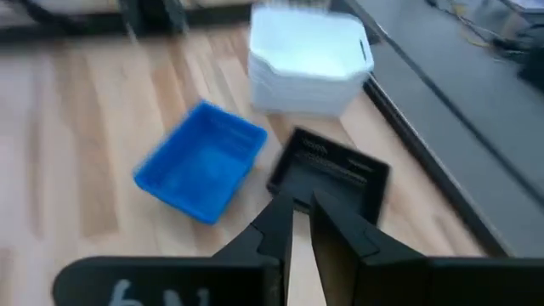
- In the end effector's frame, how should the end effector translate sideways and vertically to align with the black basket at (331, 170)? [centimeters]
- Go 7.5 cm to the right and 13.2 cm down.
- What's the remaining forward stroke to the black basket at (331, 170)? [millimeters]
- About 330 mm.
